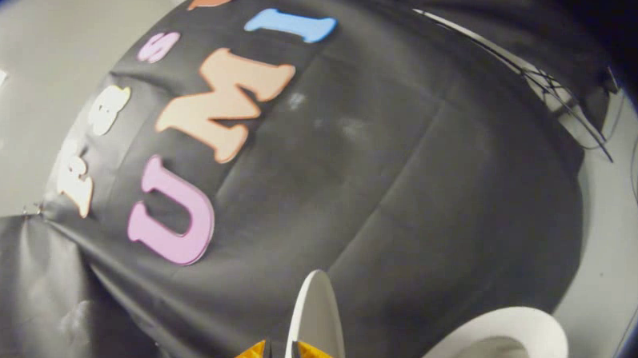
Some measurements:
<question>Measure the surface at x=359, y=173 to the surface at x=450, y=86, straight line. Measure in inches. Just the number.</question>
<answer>13.0</answer>
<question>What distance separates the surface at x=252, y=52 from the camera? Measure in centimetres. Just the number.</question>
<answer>62.2</answer>
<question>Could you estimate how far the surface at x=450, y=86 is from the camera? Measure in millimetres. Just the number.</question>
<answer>501</answer>
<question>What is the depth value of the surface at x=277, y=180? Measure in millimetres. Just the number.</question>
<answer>552</answer>
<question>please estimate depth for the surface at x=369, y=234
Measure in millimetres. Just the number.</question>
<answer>495</answer>
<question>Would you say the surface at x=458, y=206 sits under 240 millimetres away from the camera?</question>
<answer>no</answer>
